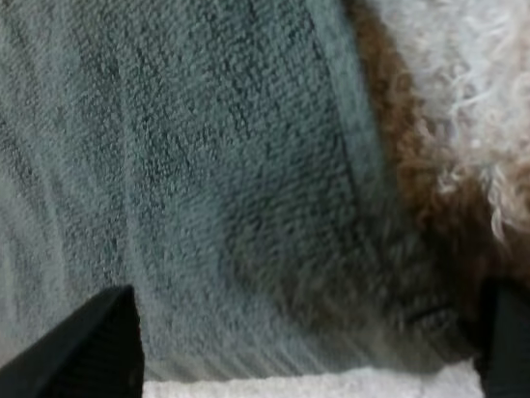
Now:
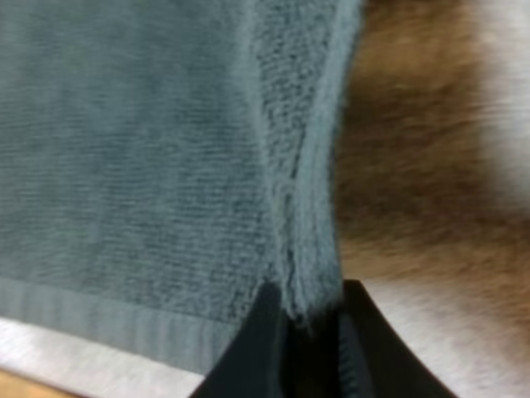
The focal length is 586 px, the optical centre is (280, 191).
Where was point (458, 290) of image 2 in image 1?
out of view
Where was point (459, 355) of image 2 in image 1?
out of view
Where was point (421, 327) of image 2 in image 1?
out of view
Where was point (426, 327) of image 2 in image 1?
out of view
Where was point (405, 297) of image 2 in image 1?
out of view
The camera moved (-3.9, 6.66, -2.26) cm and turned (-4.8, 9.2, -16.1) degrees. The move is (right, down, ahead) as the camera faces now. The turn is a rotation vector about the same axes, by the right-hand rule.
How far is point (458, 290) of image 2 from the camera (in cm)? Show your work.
Match in image 1: out of view, so can't triangulate
Estimated depth ≈ 16.7 cm
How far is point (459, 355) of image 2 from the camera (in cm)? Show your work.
Match in image 1: out of view, so can't triangulate
Estimated depth ≈ 17.0 cm
